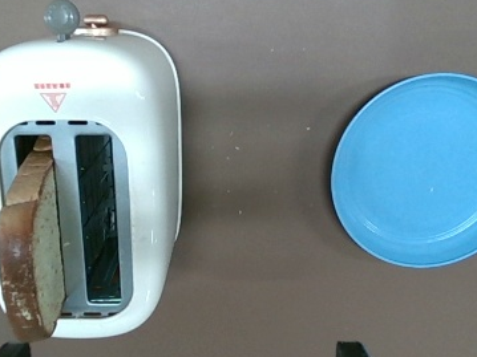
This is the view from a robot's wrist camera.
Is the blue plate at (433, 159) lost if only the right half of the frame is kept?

No

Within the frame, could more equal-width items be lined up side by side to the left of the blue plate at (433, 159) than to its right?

Yes

